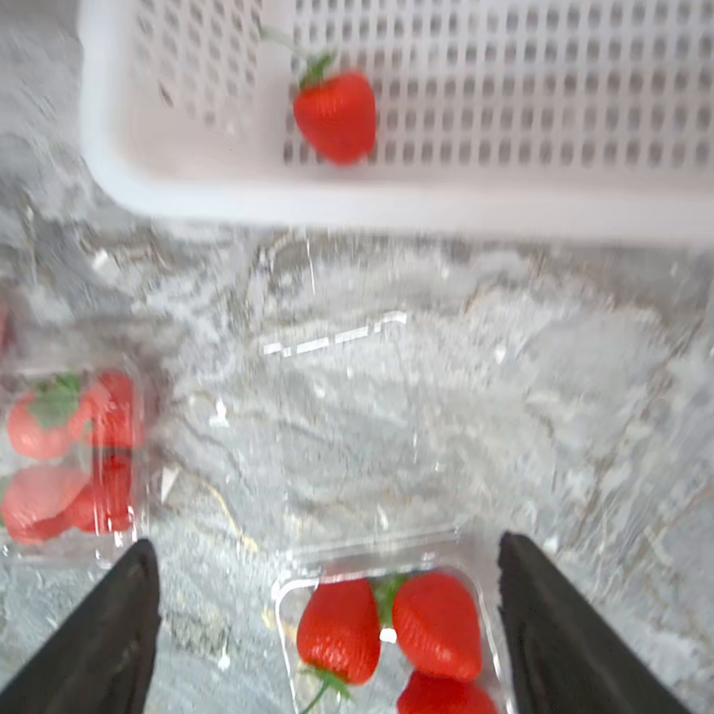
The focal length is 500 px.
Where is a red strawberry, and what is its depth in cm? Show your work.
Position in the image: (434, 608)
Edge pixels: (397, 635), (478, 621)
Apparent size = sqrt((478 - 397)**2 + (635 - 621)**2) = 82 px
True size ~ 3.8 cm
Distance = focal length * true size / apparent size = 500 * 3.8 / 82 = 23.2 cm
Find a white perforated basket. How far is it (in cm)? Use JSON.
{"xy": [660, 43], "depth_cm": 24.1}
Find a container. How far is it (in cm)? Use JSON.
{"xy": [453, 550], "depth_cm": 24.8}
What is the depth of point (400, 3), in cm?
27.5
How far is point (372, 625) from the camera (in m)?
0.239
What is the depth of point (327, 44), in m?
0.284
